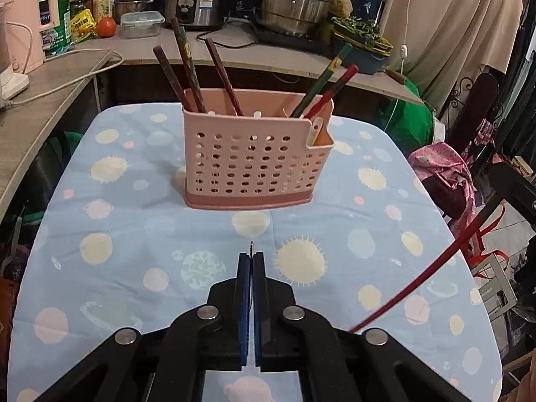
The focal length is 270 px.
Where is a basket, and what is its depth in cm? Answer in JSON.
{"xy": [242, 162], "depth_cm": 30.6}
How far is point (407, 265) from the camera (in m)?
0.333
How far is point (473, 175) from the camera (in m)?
1.225
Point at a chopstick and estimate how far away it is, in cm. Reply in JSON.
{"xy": [353, 69], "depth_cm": 23.6}
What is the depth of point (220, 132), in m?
0.271
